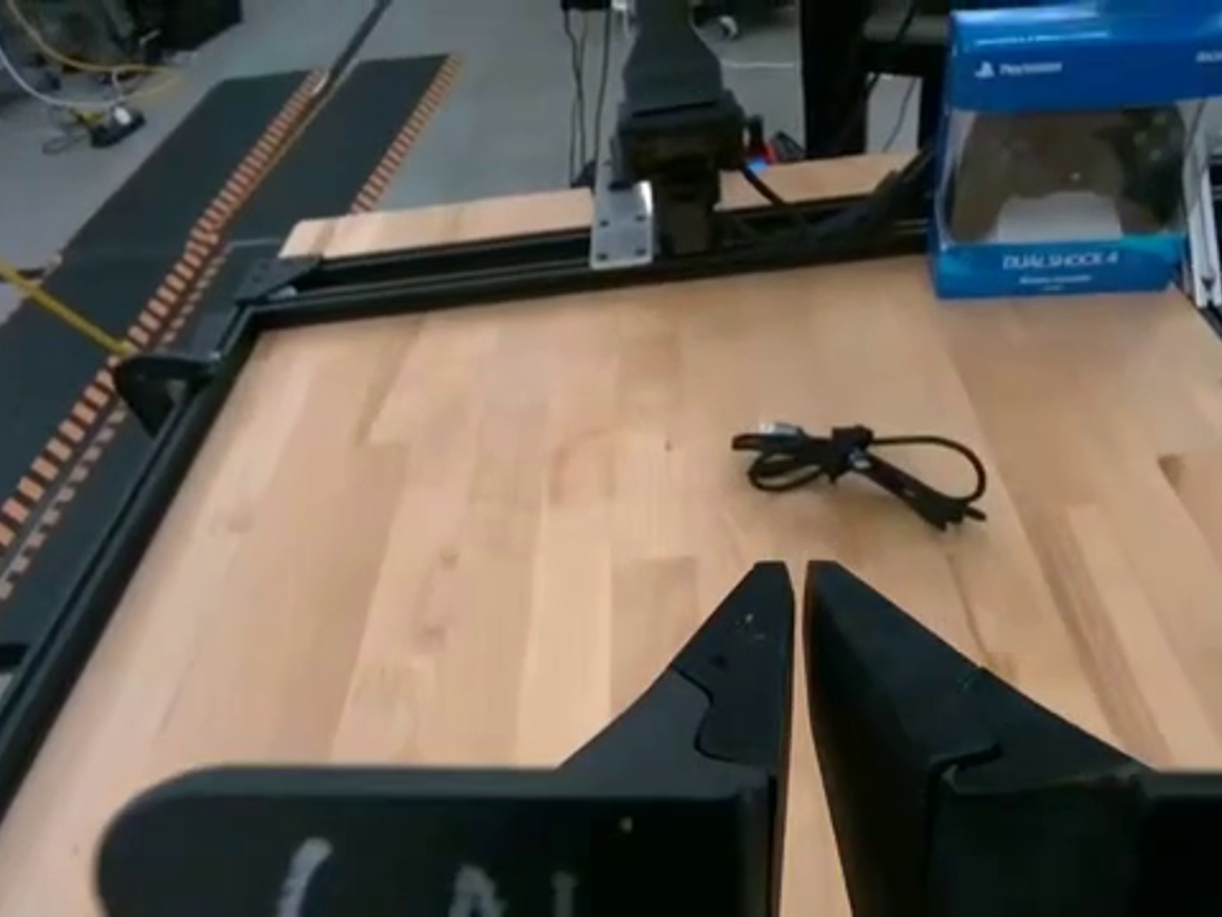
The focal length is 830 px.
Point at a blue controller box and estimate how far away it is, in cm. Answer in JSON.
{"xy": [1088, 85], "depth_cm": 50.5}
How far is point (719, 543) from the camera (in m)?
0.480
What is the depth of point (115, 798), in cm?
40.2
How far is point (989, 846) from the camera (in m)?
0.051
